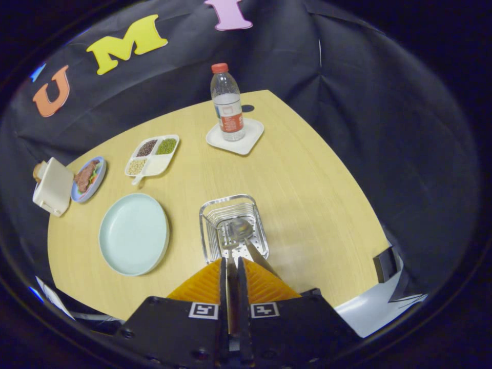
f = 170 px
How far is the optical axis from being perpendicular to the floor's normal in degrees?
58°
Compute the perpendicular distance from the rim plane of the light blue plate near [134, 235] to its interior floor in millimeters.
24 millimeters
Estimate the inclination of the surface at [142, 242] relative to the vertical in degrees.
89°
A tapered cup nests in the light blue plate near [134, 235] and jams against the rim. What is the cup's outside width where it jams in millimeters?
191 millimeters
